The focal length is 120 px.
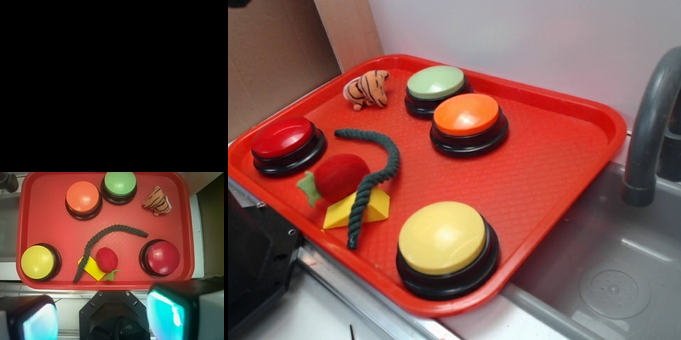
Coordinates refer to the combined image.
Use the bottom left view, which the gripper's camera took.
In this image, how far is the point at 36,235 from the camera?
276 millimetres

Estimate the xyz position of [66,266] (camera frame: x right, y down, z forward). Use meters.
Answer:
(-0.105, 0.025, 0.276)

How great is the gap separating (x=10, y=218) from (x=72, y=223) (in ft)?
0.53

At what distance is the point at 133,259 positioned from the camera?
0.944 ft

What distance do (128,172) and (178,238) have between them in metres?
0.19

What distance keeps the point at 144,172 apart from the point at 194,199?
14.6 centimetres

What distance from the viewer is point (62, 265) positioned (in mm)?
276

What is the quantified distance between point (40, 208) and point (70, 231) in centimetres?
9.6

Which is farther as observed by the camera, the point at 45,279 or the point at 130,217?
the point at 130,217

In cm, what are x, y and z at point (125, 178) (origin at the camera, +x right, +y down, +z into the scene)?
(3.2, -17.4, 27.4)

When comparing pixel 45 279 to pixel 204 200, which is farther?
pixel 204 200

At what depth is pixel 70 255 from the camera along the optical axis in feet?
0.92

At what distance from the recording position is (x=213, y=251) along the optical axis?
0.28 meters

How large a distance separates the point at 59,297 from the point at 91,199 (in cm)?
22.8

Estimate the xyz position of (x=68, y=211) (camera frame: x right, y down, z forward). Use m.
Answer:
(-0.100, -0.104, 0.279)

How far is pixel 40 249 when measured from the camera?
240 millimetres

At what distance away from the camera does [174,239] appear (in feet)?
0.98

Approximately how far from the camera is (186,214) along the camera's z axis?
294 mm

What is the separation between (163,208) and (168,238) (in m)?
0.07

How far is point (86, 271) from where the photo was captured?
0.27m
